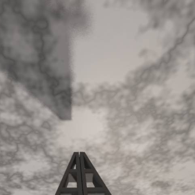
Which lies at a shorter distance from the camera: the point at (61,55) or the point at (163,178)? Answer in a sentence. The point at (61,55) is nearer the lens.
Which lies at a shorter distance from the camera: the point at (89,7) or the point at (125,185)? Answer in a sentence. The point at (89,7) is nearer the lens.
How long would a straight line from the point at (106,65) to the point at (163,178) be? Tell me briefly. approx 174 millimetres
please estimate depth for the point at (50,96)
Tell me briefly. Depth: 136 millimetres.
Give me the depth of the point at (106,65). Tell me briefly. Roughly 132 millimetres from the viewpoint.
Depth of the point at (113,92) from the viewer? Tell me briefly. Depth: 146 millimetres.
